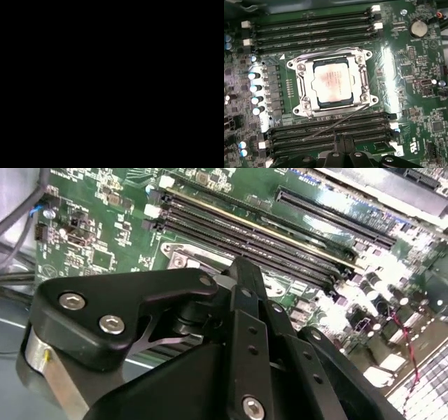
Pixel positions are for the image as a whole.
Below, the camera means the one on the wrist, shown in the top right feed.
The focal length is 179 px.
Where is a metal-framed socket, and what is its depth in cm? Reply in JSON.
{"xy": [363, 80], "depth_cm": 21.4}
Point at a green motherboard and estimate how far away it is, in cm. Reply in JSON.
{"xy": [410, 75], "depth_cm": 22.3}
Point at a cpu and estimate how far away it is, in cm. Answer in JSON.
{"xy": [332, 82], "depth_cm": 21.0}
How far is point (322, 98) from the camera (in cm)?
21.0
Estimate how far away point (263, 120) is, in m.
0.214
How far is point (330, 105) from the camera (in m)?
0.214
